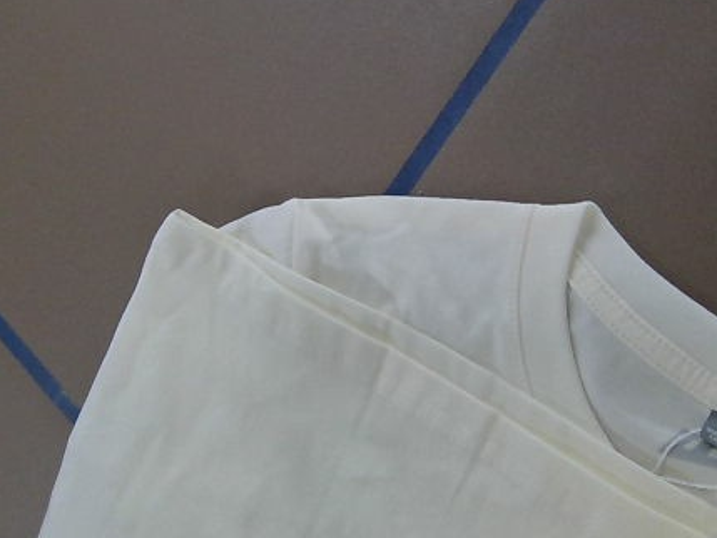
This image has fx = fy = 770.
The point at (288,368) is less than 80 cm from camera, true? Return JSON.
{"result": true}
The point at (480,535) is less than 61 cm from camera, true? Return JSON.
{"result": true}
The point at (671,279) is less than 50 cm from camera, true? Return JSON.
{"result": true}
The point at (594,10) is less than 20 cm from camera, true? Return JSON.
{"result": false}
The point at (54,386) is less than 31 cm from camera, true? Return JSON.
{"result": false}
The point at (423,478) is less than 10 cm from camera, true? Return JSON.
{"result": false}
